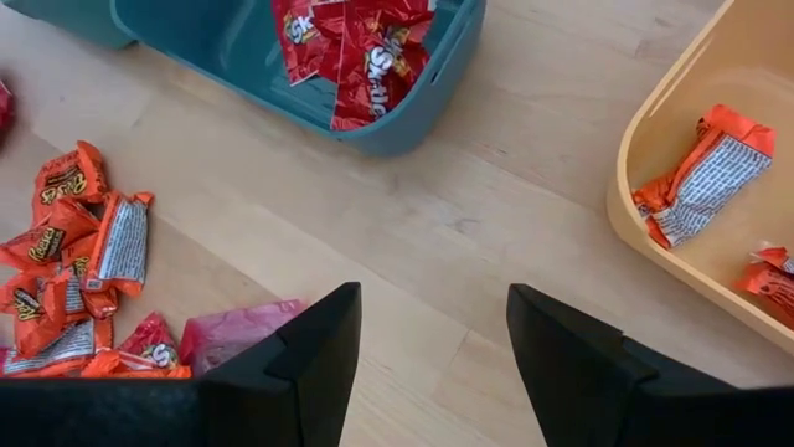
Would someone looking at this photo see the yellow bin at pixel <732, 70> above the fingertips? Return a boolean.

true

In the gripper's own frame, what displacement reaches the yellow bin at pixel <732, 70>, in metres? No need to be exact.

right by 0.17 metres, up by 0.06 metres and forward by 0.14 metres

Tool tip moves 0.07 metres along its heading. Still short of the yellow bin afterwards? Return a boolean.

true

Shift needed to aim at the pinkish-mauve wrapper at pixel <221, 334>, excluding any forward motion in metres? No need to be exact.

left by 0.13 metres and down by 0.11 metres

